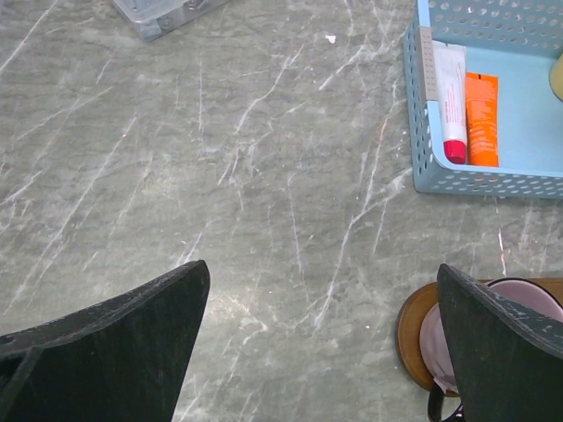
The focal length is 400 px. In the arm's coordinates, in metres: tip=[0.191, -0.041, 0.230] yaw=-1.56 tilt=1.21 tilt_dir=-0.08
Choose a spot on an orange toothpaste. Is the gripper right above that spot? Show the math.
Orange toothpaste: pixel (481, 83)
Going straight down, the gripper lands at: (275, 318)
Gap right in the picture ~ 0.219 m
Gap up in the picture ~ 0.266 m
Picture right, in the arm's axes = (cos(yaw), sin(yaw)) = (cos(-1.56), sin(-1.56)) = (0.011, -1.000)
Picture up, in the arm's axes = (-sin(yaw), cos(yaw)) = (1.000, 0.011)
Move = gap right * picture right + gap up * picture up = 0.219 * (0.011, -1.000) + 0.266 * (1.000, 0.011) = (0.268, -0.216) m
New position = tip + move = (0.191, -0.041) + (0.268, -0.216) = (0.459, -0.257) m
Length of the move = sqrt(0.268**2 + (-0.216)**2) = 0.344 m
Lined up (within 0.02 m)? 0.344 >= 0.02, so no
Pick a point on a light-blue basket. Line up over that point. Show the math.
Light-blue basket: pixel (514, 32)
Going straight down, the gripper lands at: (275, 318)
Gap right in the picture ~ 0.255 m
Gap up in the picture ~ 0.327 m
Picture right, in the arm's axes = (cos(yaw), sin(yaw)) = (cos(-1.56), sin(-1.56)) = (0.011, -1.000)
Picture up, in the arm's axes = (-sin(yaw), cos(yaw)) = (1.000, 0.011)
Move = gap right * picture right + gap up * picture up = 0.255 * (0.011, -1.000) + 0.327 * (1.000, 0.011) = (0.330, -0.251) m
New position = tip + move = (0.191, -0.041) + (0.330, -0.251) = (0.521, -0.292) m
Length of the move = sqrt(0.330**2 + (-0.251)**2) = 0.415 m
Lined up to begin with (within 0.02 m)? 0.415 >= 0.02, so no
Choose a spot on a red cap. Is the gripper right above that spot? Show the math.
Red cap: pixel (454, 146)
Going straight down, the gripper lands at: (275, 318)
Gap right in the picture ~ 0.170 m
Gap up in the picture ~ 0.173 m
Picture right, in the arm's axes = (cos(yaw), sin(yaw)) = (cos(-1.56), sin(-1.56)) = (0.011, -1.000)
Picture up, in the arm's axes = (-sin(yaw), cos(yaw)) = (1.000, 0.011)
Move = gap right * picture right + gap up * picture up = 0.170 * (0.011, -1.000) + 0.173 * (1.000, 0.011) = (0.175, -0.168) m
New position = tip + move = (0.191, -0.041) + (0.175, -0.168) = (0.366, -0.209) m
Length of the move = sqrt(0.175**2 + (-0.168)**2) = 0.243 m
Lined up (within 0.02 m)? 0.243 >= 0.02, so no
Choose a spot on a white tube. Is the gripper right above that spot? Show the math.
White tube: pixel (449, 53)
Going straight down, the gripper lands at: (275, 318)
Gap right in the picture ~ 0.181 m
Gap up in the picture ~ 0.302 m
Picture right, in the arm's axes = (cos(yaw), sin(yaw)) = (cos(-1.56), sin(-1.56)) = (0.011, -1.000)
Picture up, in the arm's axes = (-sin(yaw), cos(yaw)) = (1.000, 0.011)
Move = gap right * picture right + gap up * picture up = 0.181 * (0.011, -1.000) + 0.302 * (1.000, 0.011) = (0.304, -0.178) m
New position = tip + move = (0.191, -0.041) + (0.304, -0.178) = (0.495, -0.219) m
Length of the move = sqrt(0.304**2 + (-0.178)**2) = 0.352 m
Lined up (within 0.02 m)? 0.352 >= 0.02, so no
